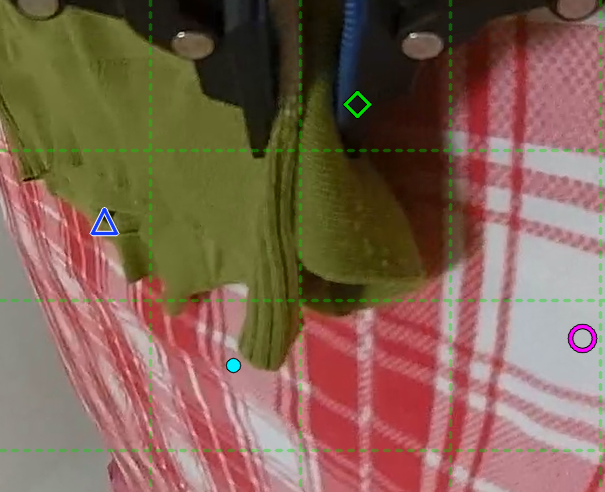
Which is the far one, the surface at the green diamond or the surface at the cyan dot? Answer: surface at the cyan dot
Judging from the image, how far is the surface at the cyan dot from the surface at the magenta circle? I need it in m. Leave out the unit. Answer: 0.213
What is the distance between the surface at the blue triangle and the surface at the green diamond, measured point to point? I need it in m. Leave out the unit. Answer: 0.256
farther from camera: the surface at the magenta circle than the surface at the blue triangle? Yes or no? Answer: No
